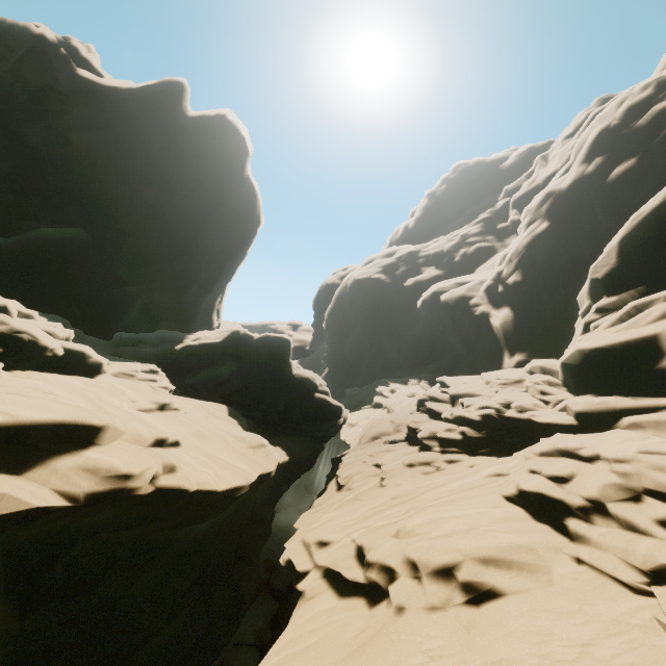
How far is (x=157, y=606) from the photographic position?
9.81 metres

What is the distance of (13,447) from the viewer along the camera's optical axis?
5.65 meters

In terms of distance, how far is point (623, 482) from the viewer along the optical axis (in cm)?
687

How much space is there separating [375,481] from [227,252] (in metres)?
29.0

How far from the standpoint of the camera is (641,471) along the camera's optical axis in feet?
22.3

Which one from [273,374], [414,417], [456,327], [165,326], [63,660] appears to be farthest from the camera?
[456,327]

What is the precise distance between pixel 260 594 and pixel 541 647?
70.9ft

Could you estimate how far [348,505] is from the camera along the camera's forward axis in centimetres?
1142

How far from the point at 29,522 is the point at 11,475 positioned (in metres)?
0.83

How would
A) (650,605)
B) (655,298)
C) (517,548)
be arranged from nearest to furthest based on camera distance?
1. (650,605)
2. (517,548)
3. (655,298)

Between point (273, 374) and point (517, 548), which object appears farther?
point (273, 374)

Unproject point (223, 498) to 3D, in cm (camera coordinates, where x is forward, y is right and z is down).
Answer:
(884, -291, 440)

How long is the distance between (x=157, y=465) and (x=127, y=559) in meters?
3.12

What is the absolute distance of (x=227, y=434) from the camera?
12039 mm

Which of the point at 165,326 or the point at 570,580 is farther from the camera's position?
the point at 165,326

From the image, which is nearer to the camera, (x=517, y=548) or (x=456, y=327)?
(x=517, y=548)

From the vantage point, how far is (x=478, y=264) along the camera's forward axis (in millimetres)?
50281

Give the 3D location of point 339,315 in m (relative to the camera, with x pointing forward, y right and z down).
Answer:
(73.31, 1.49, -3.78)

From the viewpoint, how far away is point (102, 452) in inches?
249

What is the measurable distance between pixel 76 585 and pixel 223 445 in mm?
4560

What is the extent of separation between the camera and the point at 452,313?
38.8 metres

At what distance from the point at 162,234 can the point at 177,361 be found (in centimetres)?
1493

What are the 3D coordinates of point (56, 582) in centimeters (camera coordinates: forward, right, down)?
(655, -544, 491)
